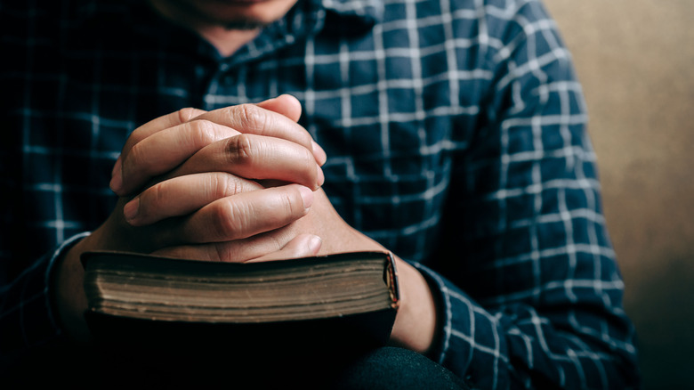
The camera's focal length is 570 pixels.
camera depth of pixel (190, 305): 28.1 centimetres
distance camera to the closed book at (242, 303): 28.3 centimetres
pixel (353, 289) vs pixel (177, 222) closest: pixel (353, 289)
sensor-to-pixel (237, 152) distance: 32.7 centimetres
